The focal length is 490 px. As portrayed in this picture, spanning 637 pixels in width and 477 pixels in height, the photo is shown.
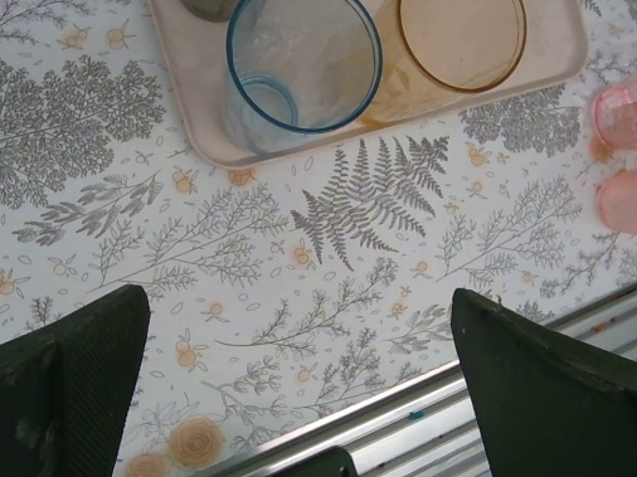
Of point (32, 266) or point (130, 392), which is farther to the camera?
point (32, 266)

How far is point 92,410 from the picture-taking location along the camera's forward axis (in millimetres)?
107

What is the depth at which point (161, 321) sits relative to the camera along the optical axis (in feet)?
1.197

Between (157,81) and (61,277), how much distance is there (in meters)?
0.161

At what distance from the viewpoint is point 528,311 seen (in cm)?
46.2

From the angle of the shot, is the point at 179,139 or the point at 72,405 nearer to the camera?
the point at 72,405

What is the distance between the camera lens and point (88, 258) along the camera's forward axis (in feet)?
1.147

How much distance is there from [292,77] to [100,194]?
0.167 metres

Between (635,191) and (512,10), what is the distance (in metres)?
0.241

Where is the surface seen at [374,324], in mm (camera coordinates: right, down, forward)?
(46, 71, 416)

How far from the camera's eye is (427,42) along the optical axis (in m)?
0.295

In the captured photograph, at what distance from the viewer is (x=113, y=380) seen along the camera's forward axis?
0.119 m

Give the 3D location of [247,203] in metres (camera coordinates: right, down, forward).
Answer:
(-0.056, -0.028, 0.384)

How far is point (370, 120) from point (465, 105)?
4.00 inches

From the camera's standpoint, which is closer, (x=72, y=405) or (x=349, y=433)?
(x=72, y=405)

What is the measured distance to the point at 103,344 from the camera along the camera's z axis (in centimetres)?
11.3

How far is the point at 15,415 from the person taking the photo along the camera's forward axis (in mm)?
78

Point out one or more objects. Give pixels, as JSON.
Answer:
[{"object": "blue glass", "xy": [305, 58]}, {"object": "tray", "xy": [275, 157]}]
